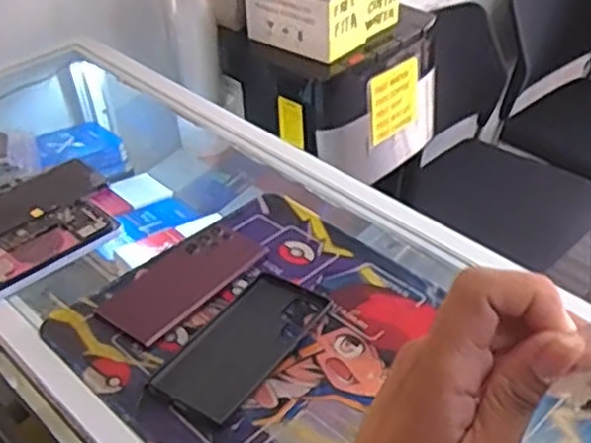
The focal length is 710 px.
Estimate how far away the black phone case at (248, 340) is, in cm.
62.8
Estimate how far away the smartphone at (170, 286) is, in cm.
68.3
